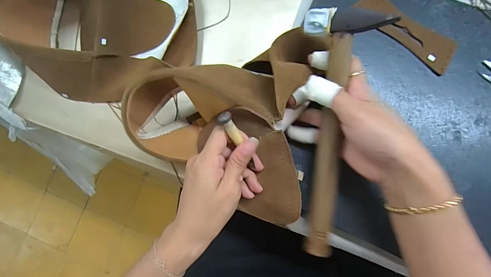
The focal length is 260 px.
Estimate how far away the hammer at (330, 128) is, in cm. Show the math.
Edges: (380, 12), (308, 254)
True size across the view ≈ 25.4 cm
Apparent size = √((380 - 308)² + (254 - 12)²) = 252 px
Depth = focal length × true size / apparent size = 260 × 25.4 / 252 = 26.2 cm
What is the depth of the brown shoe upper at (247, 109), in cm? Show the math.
Edges: (125, 129), (326, 39)
True size across the view ≈ 25.9 cm
Apparent size = √((326 - 125)² + (129 - 39)²) = 220 px
Depth = focal length × true size / apparent size = 260 × 25.9 / 220 = 30.6 cm
